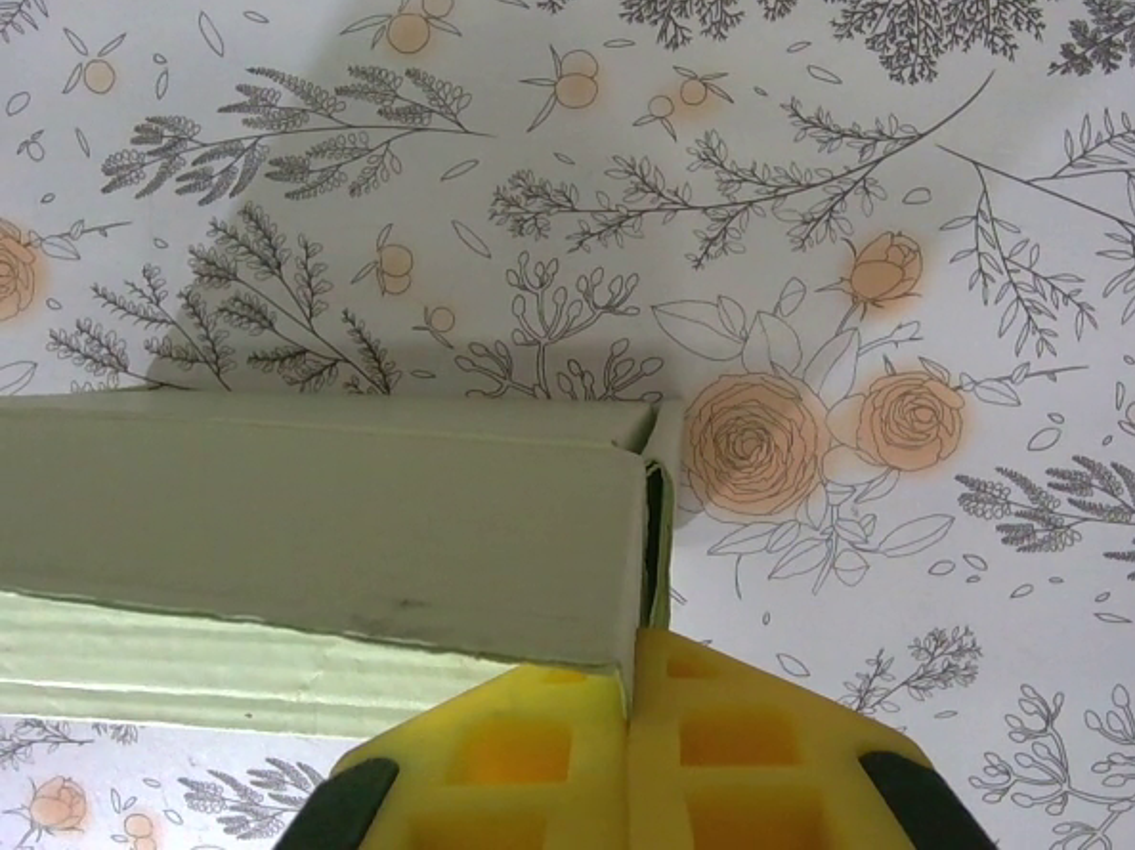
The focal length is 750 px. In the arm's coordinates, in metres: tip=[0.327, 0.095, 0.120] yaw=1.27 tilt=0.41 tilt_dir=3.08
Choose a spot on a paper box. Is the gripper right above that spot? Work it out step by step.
Paper box: at (235, 562)
Going straight down, the gripper lands at: (663, 506)
Offset right in the image ≈ -0.044 m
Offset up in the image ≈ 0.017 m (as if seen from straight overhead; perspective puts the point's pixel below the landing spot)
Image right, in the arm's axes = (cos(yaw), sin(yaw)) = (cos(1.27), sin(1.27)) = (0.296, 0.955)
Image up, in the arm's axes = (-sin(yaw), cos(yaw)) = (-0.955, 0.296)
Move = offset right * image right + offset up * image up = -0.044 * (0.296, 0.955) + 0.017 * (-0.955, 0.296) = (-0.029, -0.037) m
Goal = tip + move = (0.327, 0.095) + (-0.029, -0.037) = (0.298, 0.058) m
Distance to move = sqrt((-0.029)^2 + (-0.037)^2) = 0.047 m
Lined up (within 0.02 m)? 0.047 >= 0.02, so no
